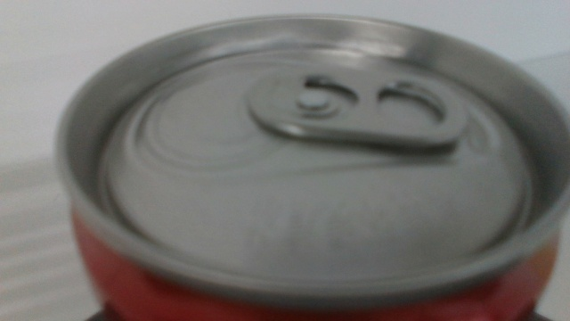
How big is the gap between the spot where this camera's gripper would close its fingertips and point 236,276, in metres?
0.100

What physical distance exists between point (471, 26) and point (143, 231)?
1.107ft

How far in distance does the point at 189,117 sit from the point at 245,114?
42mm

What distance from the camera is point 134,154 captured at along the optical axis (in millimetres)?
291

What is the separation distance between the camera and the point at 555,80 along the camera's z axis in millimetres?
404

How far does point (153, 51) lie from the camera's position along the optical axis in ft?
0.948

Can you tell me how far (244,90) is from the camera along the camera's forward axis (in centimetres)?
30.5

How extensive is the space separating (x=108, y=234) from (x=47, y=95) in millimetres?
138

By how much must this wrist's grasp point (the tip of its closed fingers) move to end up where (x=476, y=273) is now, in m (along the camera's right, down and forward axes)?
(0.105, 0.033, 0.110)

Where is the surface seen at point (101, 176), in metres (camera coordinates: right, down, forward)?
(-0.129, 0.011, 0.284)

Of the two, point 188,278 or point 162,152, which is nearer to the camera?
point 188,278

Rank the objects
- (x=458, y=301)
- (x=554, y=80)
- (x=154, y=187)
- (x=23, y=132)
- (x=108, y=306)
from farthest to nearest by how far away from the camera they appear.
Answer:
(x=554, y=80), (x=23, y=132), (x=154, y=187), (x=108, y=306), (x=458, y=301)

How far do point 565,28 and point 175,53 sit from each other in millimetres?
390

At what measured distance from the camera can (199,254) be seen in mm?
106

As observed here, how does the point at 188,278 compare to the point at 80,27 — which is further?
the point at 80,27

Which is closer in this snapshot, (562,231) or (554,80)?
(562,231)

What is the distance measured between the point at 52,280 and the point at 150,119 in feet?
0.414

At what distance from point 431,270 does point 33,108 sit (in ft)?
1.068

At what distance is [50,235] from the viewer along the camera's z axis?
11.66 inches

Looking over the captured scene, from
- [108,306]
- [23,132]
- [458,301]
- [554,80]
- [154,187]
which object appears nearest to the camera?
[458,301]

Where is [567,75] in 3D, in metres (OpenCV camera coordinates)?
(0.287, -0.087, 0.410)

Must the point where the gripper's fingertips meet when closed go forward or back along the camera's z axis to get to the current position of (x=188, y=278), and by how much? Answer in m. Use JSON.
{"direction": "back", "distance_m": 0.023}

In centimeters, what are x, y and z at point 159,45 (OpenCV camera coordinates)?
(-8.9, -8.3, 28.9)

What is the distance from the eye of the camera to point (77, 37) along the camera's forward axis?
0.938 ft

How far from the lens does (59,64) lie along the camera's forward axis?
29.6 cm

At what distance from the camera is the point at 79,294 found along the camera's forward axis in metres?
0.260

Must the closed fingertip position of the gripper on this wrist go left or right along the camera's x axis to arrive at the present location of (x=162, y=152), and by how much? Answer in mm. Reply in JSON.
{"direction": "left", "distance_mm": 93}
